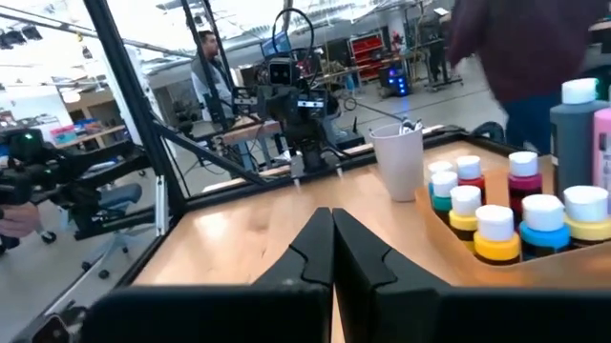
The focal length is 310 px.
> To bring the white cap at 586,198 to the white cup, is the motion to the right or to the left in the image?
left
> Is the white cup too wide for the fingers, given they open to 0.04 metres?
yes
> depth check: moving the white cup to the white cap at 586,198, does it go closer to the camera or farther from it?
closer
